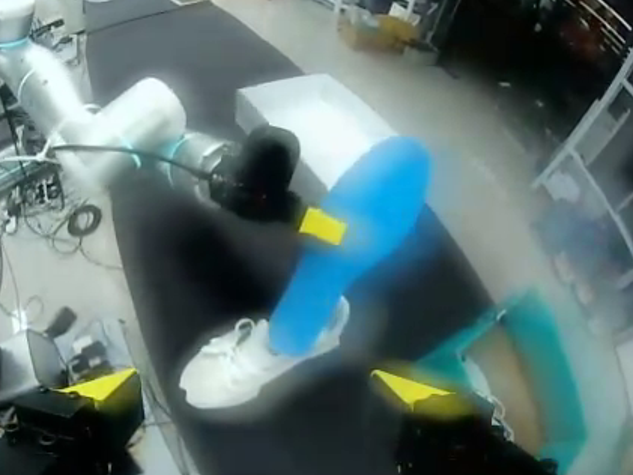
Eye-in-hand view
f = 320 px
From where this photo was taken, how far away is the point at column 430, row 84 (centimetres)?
It's roughly 288.5 cm from the lens.
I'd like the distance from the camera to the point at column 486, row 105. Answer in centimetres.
I'd estimate 300.4 cm.
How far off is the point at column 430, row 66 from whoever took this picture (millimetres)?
I'd estimate 3152 mm.
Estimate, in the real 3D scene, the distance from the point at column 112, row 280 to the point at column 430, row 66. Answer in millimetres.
It's about 3712 mm.
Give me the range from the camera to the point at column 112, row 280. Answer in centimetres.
The point at column 112, row 280 sits about 121.6 cm away.
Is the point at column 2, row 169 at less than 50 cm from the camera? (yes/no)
no
